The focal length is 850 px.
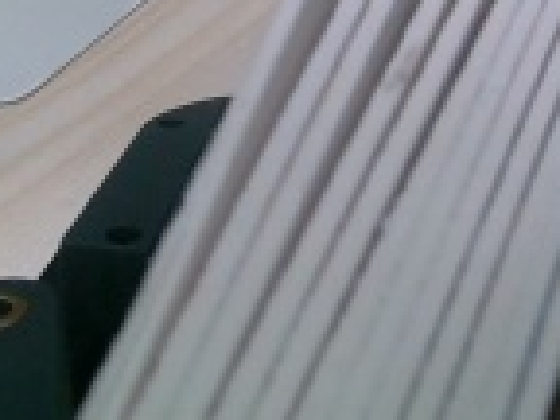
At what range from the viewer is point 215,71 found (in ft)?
0.709

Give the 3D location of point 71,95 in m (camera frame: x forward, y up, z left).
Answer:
(0.212, 0.029, 0.051)

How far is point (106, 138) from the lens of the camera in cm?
20.4

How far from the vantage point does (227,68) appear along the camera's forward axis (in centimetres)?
21.6

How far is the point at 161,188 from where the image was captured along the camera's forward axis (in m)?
0.083

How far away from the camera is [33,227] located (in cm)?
19.0

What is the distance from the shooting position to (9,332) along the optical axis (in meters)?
0.069

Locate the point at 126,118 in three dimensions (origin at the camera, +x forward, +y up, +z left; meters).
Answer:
(0.208, 0.022, 0.037)

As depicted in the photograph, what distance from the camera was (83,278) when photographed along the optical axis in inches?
2.99

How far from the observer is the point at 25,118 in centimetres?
20.7

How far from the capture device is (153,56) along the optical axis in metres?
0.219
